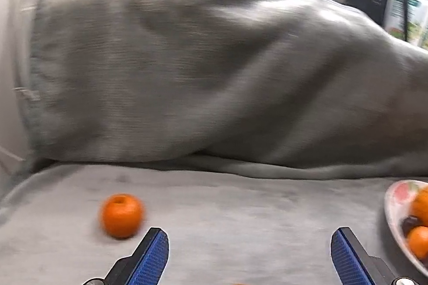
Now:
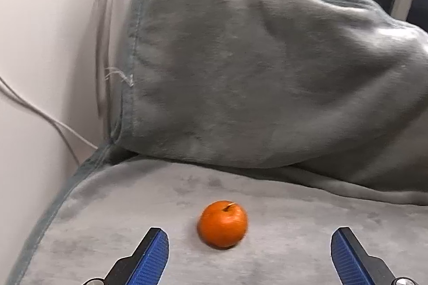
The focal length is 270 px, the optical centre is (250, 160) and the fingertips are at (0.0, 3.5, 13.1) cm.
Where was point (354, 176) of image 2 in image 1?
[267, 156]
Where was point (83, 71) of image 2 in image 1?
[5, 92]
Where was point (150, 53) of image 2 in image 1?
[50, 68]
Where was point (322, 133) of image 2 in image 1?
[214, 117]
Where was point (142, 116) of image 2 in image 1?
[49, 126]
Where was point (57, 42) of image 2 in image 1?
out of view
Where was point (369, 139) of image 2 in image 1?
[273, 117]
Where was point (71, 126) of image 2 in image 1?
out of view
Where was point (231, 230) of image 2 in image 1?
[124, 220]
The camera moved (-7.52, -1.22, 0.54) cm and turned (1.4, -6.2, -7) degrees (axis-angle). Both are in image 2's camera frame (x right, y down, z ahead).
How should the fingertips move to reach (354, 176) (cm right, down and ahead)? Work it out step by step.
In image 1: (267, 156)
Lens distortion: too large to triangulate
Depth: about 32.8 cm
Right of the camera: about 13.3 cm
Down from the camera: about 2.1 cm
From the fingertips = (right, down, depth) - fingertips = (13.3, 2.1, 32.8) - (0.0, 3.5, 13.1) = (13.3, -1.4, 19.7) cm
Would the fingertips close on that exact spot? no
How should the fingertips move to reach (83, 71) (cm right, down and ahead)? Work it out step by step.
In image 1: (5, 92)
Lens distortion: too large to triangulate
Depth: about 22.9 cm
Right of the camera: about -17.2 cm
Down from the camera: about -9.2 cm
From the fingertips = (right, down, depth) - fingertips = (-17.2, -9.2, 22.9) - (0.0, 3.5, 13.1) = (-17.2, -12.7, 9.8) cm
Would the fingertips close on that exact spot? no
